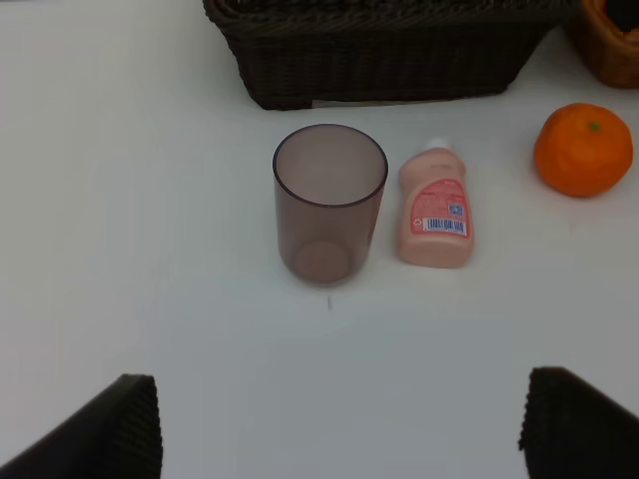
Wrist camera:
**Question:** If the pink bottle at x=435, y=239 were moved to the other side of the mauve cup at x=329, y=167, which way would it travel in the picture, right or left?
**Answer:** Left.

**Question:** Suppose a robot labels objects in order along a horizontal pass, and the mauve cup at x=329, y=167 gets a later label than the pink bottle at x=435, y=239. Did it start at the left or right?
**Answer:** Right.

